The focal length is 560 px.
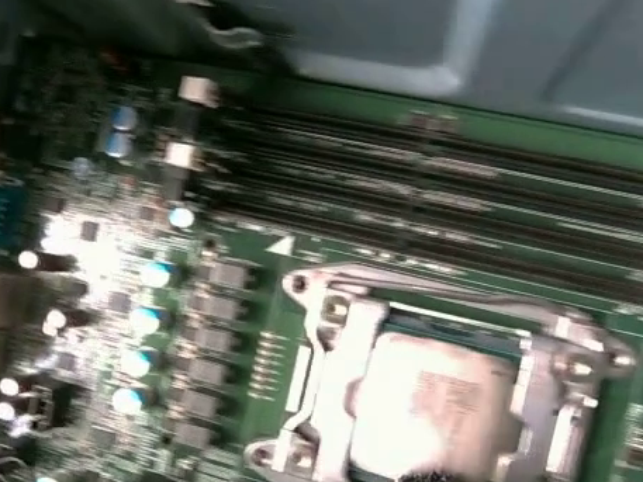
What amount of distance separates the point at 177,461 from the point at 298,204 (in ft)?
0.299

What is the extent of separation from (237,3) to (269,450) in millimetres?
129

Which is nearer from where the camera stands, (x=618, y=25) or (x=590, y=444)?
(x=618, y=25)

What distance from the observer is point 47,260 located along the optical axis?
180 millimetres

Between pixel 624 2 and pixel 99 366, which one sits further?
pixel 99 366

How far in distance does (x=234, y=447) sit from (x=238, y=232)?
0.068 meters

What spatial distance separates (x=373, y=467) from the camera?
0.515ft

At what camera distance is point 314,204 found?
0.173m

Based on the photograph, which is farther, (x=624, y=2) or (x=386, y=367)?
(x=386, y=367)

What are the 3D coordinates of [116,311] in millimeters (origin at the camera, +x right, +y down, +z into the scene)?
(-68, 23, 180)

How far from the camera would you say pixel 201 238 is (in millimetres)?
178

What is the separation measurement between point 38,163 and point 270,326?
99 millimetres

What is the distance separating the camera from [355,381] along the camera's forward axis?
160 mm

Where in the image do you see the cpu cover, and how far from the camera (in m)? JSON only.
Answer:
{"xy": [320, 409], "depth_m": 0.162}

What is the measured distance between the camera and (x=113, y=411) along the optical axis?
0.178 m

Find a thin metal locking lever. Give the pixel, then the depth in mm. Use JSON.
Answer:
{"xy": [412, 274], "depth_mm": 167}

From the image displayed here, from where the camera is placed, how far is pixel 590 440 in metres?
0.156

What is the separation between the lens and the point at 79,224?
185mm

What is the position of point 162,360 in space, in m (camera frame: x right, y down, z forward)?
(-0.052, 0.039, 0.177)
